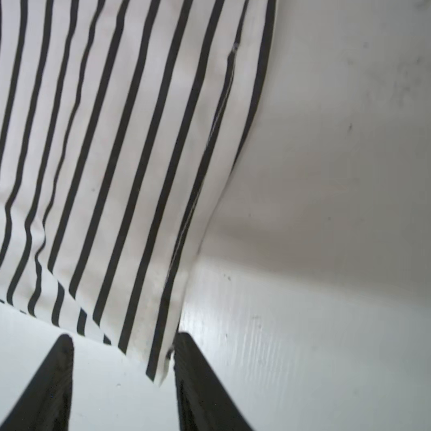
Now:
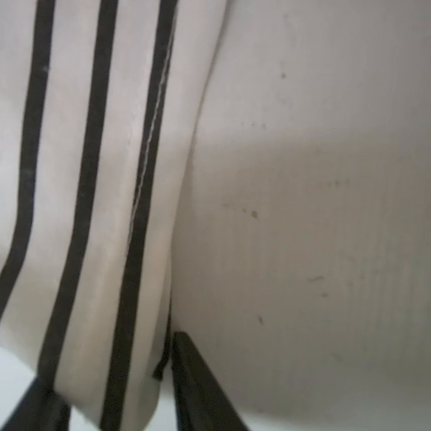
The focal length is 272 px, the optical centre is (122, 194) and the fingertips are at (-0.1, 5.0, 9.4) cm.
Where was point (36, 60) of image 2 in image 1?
[134, 186]
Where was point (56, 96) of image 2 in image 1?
[141, 204]
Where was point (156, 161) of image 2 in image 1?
[185, 243]
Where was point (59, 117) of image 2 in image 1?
[141, 214]
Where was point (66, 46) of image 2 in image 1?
[149, 182]
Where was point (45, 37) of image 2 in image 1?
[140, 176]
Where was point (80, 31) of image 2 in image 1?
[157, 176]
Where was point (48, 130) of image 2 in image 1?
[135, 219]
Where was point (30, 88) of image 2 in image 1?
[130, 198]
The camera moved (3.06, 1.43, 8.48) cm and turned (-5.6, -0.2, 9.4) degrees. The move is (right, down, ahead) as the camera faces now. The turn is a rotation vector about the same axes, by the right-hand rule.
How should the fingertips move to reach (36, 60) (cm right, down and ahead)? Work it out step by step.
Same point in image 1: (134, 186)
Lens distortion: small
Without the rotation = (134, 186) rotated by (5.6, 0.2, -9.4) degrees = (131, 157)
Shift in y = 157 − 60 = 97 px
Pixels from centre = 157 − 194 = -37 px
Depth = (focal length × move down − pixels from centre × move ahead) / shift = (272 × 1.43 − (-37) × 8.48) / 97 = (388.96 − (-313.76)) / 97 = 702.72 / 97 = 7.2 cm
Right of the camera ≈ -2.3 cm
Down from the camera ≈ -3.3 cm
Offset = (right, down, depth) − fingertips = (-2.3, -3.3, 7.2) − (-0.1, 5.0, 9.4) = (-2.2, -8.3, -2.2) cm
Is that point where the fingertips would close? no
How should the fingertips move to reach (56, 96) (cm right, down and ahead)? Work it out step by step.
Same point in image 1: (141, 204)
Lens distortion: small
Without the rotation = (141, 204) rotated by (5.6, 0.2, -9.4) degrees = (141, 174)
Shift in x = 141 − 56 = 85 px
Pixels from centre = 141 − 122 = 19 px
Depth = (focal length × move right − pixels from centre × move ahead) / shift = (272 × 3.06 − 19 × 8.48) / 85 = (832.32 − 161.12) / 85 = 671.2 / 85 = 7.9 cm
Right of the camera = (x − centre x) × depth / focal length = (56 − 122) × 7.9 / 272 = -1.9 cm
Down from the camera = (y − centre y) × depth / focal length = (96 − 194) × 7.9 / 272 = -2.8 cm
Offset = (right, down, depth) − fingertips = (-1.9, -2.8, 7.9) − (-0.1, 5.0, 9.4) = (-1.8, -7.8, -1.5) cm
Is that point where the fingertips would close? no
